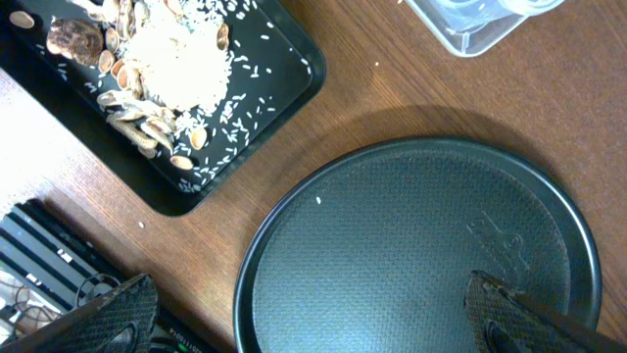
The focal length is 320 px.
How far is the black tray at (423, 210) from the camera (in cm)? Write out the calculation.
Actual span ≈ 33.6 cm
Opposite edges: (251, 245), (594, 245)
Apparent span = 594 − 251 = 343 px
Depth = focal length × actual span / apparent span = 320 × 33.6 / 343 = 31.3 cm
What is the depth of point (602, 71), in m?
0.29
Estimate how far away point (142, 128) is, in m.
0.29
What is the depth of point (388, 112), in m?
0.29
